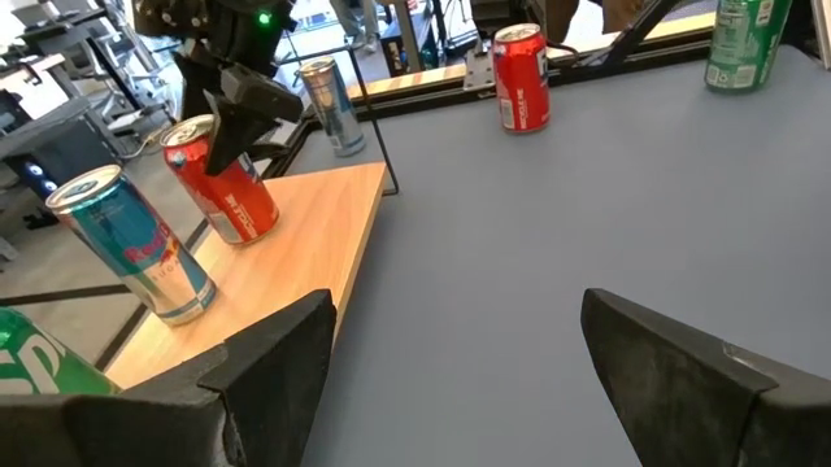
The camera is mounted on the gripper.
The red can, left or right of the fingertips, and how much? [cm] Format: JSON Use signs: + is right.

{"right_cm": -19.5}

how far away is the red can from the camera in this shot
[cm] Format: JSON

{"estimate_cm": 39.5}

